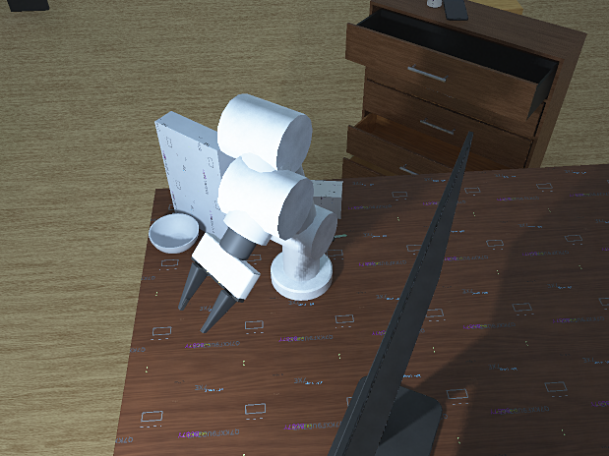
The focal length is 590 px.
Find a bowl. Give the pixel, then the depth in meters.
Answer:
(174,233), 1.475 meters

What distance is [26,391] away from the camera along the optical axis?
1.931m

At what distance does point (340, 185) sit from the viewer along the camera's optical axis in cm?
149.5

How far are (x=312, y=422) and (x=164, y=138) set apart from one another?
700 mm

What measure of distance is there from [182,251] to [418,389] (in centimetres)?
63.1

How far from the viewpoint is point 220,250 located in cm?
98.6

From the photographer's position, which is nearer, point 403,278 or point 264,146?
point 264,146

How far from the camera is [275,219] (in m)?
0.912

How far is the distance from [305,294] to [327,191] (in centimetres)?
30.1

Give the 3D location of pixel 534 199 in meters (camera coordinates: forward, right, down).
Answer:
(1.560, 0.612, -0.075)

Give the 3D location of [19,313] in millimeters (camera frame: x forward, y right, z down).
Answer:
(2160, -1052, 314)

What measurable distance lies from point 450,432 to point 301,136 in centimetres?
61.9

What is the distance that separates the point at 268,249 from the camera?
1441mm

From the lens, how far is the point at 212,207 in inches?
54.87

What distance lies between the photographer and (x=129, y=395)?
1161mm

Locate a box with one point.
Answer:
(194,169)

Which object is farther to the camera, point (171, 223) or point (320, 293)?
point (171, 223)

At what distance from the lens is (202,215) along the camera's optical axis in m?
1.444

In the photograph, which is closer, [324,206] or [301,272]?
[301,272]
